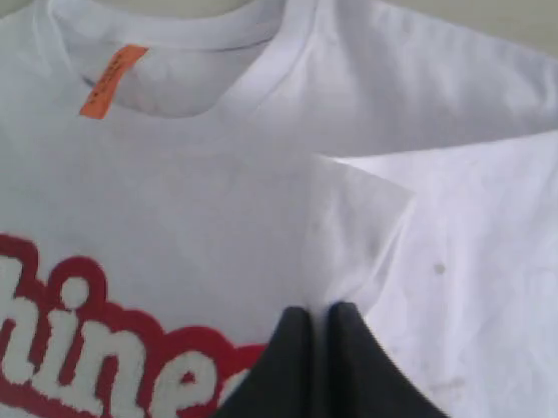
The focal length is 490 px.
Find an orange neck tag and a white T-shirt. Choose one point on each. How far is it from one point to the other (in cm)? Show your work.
Orange neck tag: pixel (98, 101), depth ≈ 29.6 cm
White T-shirt: pixel (515, 148), depth ≈ 22.3 cm
Offset in the image plane ≈ 22.3 cm
Depth offset = 29.6 − 22.3 = 7.3 cm
Straight-line distance = √(offset in the image plane² + depth offset²) = √(22.3² + 7.3²) = 23.5 cm
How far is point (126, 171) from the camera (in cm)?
28.2
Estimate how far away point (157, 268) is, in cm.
26.2
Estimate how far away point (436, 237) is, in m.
0.219
